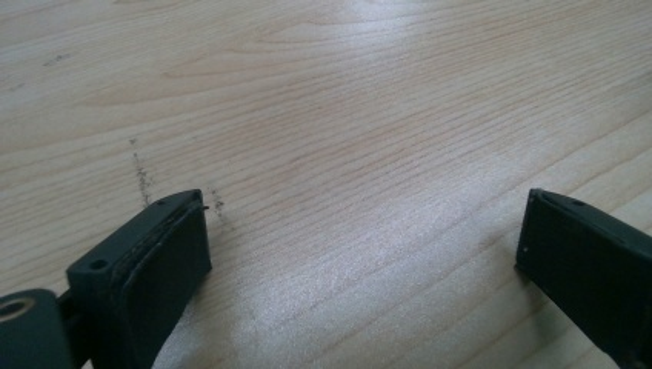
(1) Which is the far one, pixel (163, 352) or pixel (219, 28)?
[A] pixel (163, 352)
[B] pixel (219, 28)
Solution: B
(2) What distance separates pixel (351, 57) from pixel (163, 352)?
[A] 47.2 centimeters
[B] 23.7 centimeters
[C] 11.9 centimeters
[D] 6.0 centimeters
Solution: C
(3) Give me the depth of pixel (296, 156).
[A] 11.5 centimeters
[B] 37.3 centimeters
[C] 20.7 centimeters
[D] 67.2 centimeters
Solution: A
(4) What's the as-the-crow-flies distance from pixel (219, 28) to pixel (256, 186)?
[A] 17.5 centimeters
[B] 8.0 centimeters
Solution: B
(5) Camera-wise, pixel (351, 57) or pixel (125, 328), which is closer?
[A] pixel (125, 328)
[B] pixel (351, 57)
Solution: A
